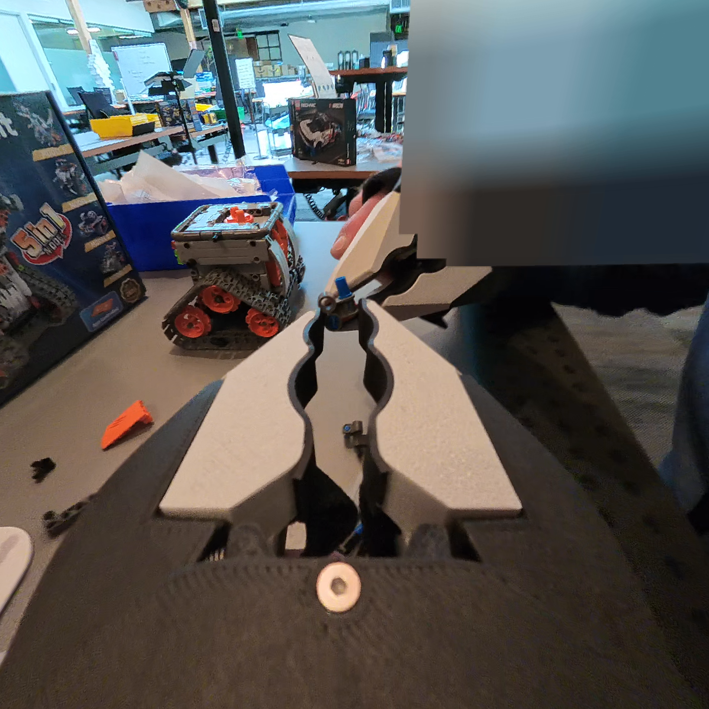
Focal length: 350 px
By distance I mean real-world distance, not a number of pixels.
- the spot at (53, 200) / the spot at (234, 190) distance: 22.4 cm
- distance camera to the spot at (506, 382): 29.0 cm
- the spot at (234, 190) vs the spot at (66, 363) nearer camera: The spot at (66, 363)
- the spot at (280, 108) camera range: 471.0 cm
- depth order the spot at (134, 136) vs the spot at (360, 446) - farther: The spot at (134, 136)
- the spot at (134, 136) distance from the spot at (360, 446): 287.4 cm
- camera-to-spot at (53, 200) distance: 33.1 cm
